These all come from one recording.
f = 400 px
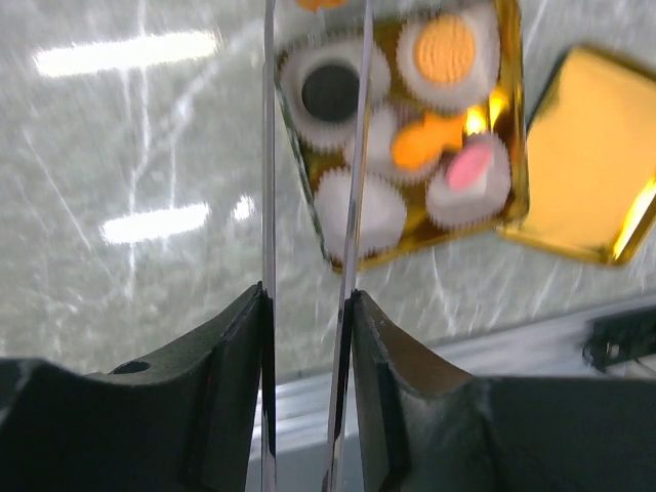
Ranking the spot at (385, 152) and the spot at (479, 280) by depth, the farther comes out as the spot at (479, 280).
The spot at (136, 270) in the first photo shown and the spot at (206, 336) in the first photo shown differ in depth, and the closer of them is the spot at (206, 336) in the first photo shown.
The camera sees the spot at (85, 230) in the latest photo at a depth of 317 millimeters.
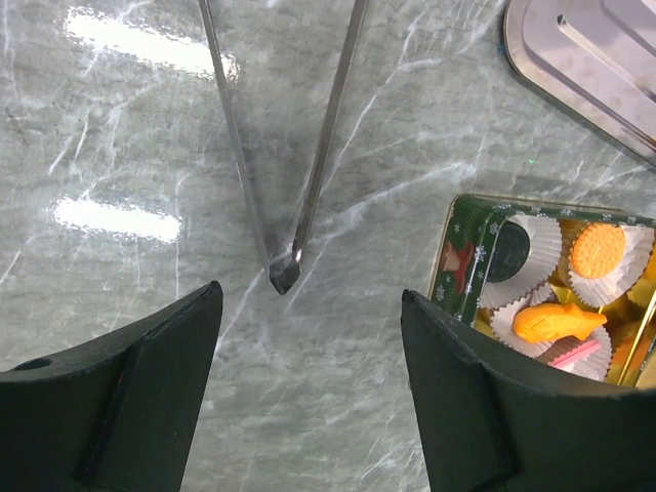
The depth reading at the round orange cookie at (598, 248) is 307 millimeters.
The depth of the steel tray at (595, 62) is 275 millimeters.
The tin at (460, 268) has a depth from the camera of 269 millimeters.
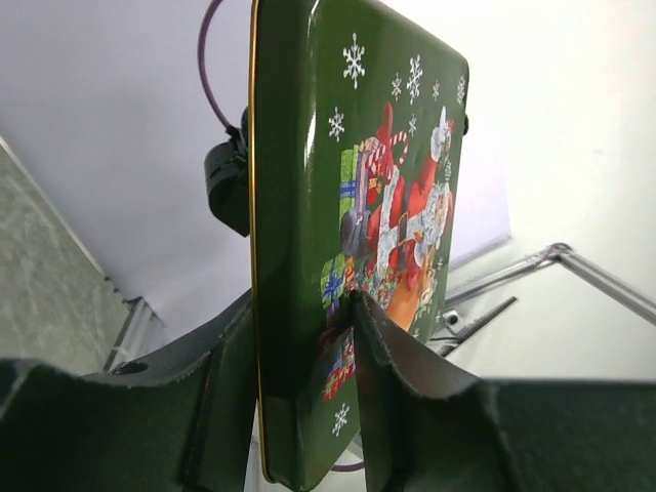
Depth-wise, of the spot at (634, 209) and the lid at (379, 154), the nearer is the lid at (379, 154).
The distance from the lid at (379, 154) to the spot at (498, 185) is 921 millimeters.
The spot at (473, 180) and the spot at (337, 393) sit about 893 millimeters from each other.
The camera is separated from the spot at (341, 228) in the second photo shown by 269 millimeters.
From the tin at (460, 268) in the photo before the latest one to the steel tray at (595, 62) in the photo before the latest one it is 172 millimeters.
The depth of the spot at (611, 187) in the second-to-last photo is 315 millimeters.
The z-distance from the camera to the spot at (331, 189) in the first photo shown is 309 millimeters.
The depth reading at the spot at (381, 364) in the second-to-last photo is 315 millimeters.
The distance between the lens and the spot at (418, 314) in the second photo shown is 123 millimeters.
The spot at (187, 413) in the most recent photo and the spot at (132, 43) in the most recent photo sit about 754 millimeters from each other.
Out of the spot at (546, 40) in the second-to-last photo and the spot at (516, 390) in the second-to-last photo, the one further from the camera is the spot at (546, 40) in the second-to-last photo.
